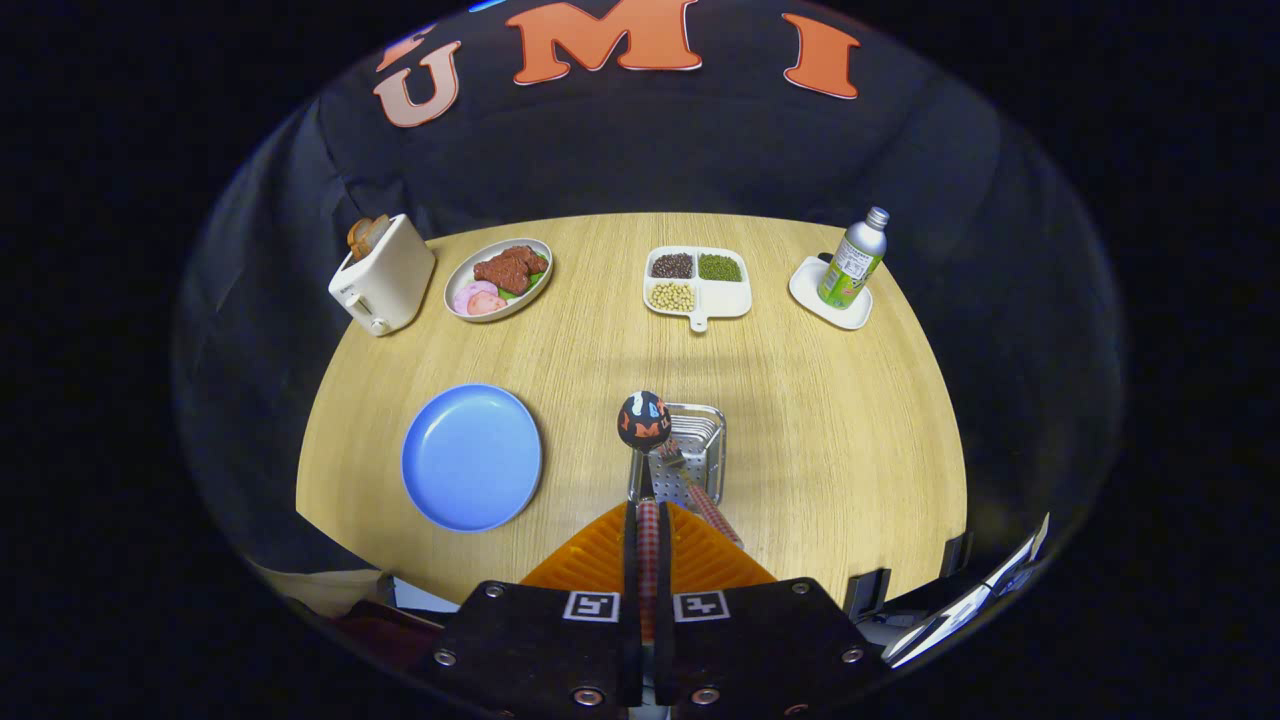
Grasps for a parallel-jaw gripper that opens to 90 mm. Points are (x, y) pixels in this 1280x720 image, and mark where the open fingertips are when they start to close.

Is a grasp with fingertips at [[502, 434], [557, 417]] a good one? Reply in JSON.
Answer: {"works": true}

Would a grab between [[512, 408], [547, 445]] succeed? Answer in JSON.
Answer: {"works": false, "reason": "too_narrow"}

